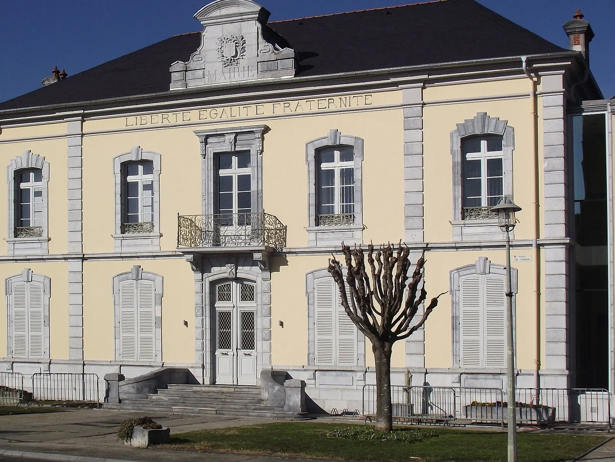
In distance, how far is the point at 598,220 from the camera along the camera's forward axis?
22.9 metres

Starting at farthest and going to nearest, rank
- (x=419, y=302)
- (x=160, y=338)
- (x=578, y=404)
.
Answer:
(x=160, y=338), (x=578, y=404), (x=419, y=302)

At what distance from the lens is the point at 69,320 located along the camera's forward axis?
26.9m

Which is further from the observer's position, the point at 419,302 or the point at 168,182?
the point at 168,182

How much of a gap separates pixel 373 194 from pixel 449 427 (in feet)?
21.4

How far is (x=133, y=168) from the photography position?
1051 inches

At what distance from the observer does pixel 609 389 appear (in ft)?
72.1

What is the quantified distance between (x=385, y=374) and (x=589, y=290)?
7.33 meters

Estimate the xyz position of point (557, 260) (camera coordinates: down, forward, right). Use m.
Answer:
(0.69, 21.97, 5.86)

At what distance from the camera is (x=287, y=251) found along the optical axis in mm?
24673

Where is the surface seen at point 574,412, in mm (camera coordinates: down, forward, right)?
(4210, 21853, 6195)

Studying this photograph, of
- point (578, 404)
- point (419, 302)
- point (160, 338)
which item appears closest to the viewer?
point (419, 302)

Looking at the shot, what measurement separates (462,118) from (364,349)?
6.32 meters

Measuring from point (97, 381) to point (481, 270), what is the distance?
10.9 meters

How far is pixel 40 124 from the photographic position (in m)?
27.6

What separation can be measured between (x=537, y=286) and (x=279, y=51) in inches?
364

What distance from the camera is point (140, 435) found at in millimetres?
16735

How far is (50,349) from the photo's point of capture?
2714 centimetres

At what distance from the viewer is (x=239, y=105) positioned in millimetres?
25427

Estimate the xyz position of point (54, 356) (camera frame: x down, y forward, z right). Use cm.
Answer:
(367, 2708, -741)

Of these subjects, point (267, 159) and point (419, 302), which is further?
point (267, 159)

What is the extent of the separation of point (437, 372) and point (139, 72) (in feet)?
41.9
